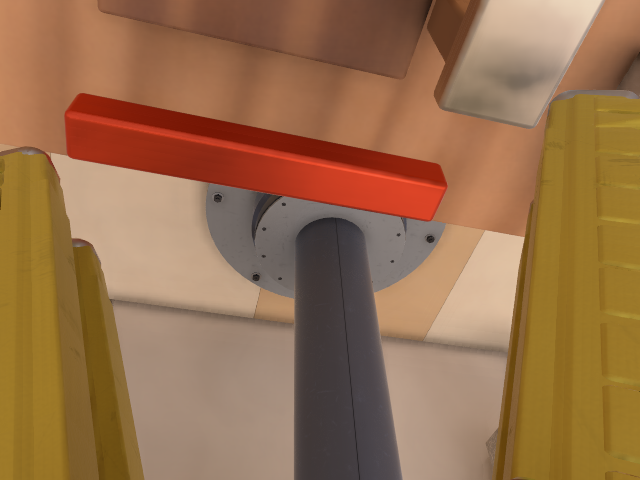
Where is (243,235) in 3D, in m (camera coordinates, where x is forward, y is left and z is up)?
(1.216, 0.174, 0.010)

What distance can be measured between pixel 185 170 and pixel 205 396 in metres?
1.162

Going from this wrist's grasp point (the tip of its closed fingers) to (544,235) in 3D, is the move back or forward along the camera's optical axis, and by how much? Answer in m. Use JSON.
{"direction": "back", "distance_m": 0.056}

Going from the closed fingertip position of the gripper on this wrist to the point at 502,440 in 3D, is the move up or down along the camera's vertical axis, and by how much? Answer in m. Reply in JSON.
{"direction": "down", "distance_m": 0.050}

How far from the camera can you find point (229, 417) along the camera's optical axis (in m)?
1.209

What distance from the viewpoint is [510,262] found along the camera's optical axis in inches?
53.02

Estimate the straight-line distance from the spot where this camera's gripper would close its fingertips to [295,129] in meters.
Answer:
0.127

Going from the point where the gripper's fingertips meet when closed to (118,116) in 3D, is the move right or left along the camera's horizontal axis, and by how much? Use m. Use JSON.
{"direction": "left", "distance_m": 0.052}

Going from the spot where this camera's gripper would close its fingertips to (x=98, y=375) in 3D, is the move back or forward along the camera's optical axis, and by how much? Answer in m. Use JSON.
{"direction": "back", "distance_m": 0.031}

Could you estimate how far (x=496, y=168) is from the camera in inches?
11.21

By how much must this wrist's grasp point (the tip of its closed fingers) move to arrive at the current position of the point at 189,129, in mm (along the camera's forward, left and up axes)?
(9, 33, 18)

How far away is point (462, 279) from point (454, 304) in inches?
3.69

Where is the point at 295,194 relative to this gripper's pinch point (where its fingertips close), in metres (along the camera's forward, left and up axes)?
(0.021, 0.003, 0.000)

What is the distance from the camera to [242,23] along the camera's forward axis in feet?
0.602

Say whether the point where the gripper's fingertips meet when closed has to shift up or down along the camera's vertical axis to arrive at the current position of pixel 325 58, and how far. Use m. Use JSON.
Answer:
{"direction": "up", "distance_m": 0.051}

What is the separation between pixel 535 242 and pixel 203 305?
4.508ft

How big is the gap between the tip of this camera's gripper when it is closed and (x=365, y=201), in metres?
0.030

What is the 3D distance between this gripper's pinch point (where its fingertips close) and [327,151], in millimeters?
24

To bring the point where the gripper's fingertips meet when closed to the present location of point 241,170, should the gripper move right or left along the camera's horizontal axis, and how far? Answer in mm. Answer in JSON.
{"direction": "left", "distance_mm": 19}

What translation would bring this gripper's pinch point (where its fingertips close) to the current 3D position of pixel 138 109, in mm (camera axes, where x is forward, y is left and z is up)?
(11, 49, 24)
